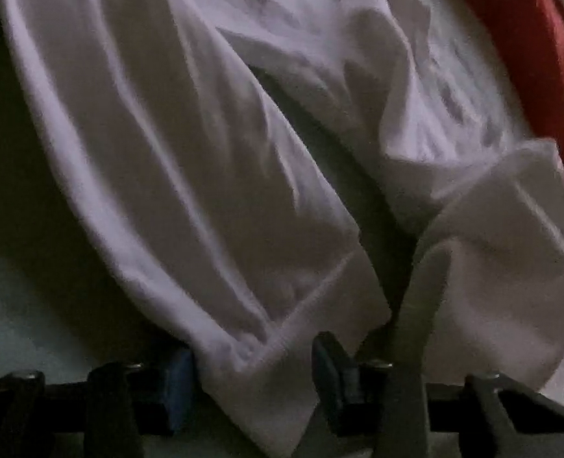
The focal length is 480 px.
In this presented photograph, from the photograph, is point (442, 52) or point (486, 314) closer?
point (486, 314)

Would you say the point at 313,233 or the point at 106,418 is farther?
the point at 313,233

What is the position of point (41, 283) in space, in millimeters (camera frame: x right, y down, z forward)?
(-57, 13, 104)

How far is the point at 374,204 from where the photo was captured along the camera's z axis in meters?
0.24

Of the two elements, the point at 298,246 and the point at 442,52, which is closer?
the point at 298,246

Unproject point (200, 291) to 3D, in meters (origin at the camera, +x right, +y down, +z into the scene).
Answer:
(-0.024, 0.018, 0.138)

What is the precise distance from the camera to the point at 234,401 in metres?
0.14

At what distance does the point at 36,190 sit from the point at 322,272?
0.10m

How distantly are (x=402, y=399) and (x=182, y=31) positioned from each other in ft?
0.36

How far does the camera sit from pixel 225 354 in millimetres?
137

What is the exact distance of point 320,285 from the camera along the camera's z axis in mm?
164

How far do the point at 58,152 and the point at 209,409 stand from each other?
0.286 ft

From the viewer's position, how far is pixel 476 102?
0.43 m

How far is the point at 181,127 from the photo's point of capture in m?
0.14

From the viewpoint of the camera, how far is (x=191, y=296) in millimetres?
137

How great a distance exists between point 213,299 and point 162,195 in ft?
0.11

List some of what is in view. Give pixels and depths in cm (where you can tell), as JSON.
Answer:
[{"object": "white garment", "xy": [167, 82], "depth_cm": 13.1}, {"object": "folded-over cuff", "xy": [504, 244]}]

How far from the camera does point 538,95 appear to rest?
64.7 centimetres
